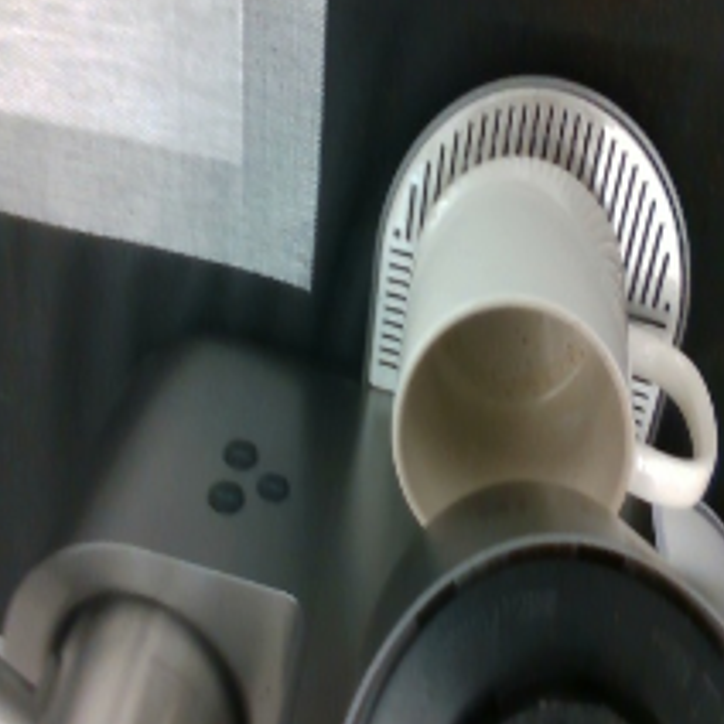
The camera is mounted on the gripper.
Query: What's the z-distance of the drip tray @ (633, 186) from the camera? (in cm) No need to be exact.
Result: approx. 38 centimeters
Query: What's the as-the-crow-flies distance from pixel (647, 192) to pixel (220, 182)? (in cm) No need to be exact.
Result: approx. 21 centimeters
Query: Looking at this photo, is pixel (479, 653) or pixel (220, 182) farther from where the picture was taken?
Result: pixel (220, 182)
